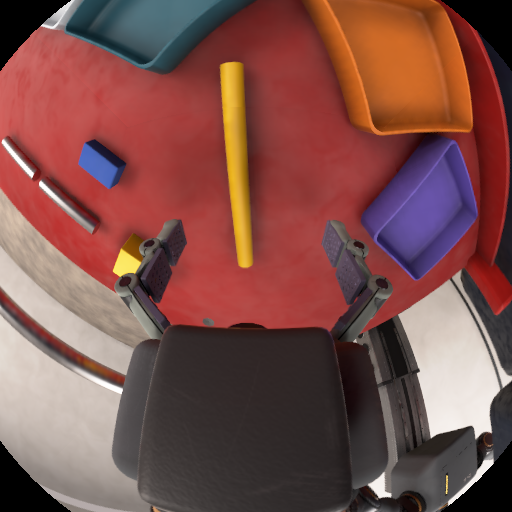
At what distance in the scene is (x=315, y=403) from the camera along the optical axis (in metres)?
0.021

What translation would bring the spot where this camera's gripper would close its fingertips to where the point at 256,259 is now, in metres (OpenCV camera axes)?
(0.002, 0.023, 0.068)

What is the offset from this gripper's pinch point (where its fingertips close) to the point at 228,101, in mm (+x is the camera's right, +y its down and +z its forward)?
(-17, -83, -43)

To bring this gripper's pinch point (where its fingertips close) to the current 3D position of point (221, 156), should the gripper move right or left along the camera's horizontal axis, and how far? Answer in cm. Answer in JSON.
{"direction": "left", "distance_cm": 2.6}

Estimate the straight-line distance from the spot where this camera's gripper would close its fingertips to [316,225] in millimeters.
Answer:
73

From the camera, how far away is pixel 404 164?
0.410ft

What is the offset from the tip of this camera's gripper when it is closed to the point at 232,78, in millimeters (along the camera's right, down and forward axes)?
(-14, -95, -55)

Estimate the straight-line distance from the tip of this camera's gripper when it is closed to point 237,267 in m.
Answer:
0.085

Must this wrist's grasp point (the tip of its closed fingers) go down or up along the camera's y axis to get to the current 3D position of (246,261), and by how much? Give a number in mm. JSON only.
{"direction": "down", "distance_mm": 25}

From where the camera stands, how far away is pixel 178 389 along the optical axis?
0.072 feet

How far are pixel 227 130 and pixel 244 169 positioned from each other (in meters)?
0.032

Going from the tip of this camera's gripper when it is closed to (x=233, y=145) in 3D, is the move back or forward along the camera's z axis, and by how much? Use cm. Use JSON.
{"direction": "back", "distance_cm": 2.2}

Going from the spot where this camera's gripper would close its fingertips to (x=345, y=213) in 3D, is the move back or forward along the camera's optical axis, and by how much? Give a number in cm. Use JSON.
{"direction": "forward", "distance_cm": 2.9}

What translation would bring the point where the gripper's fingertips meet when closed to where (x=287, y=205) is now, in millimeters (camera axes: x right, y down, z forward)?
(30, -26, 26)

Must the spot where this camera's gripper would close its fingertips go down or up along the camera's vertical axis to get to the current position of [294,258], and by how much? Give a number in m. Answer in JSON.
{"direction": "down", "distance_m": 0.022}

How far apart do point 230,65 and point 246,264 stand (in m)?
0.173

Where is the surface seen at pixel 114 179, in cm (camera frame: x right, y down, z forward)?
(-12.7, -6.8, 12.7)

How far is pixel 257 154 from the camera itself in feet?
0.442

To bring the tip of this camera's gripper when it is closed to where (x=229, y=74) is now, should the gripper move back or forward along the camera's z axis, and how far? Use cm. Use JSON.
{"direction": "back", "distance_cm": 5.7}
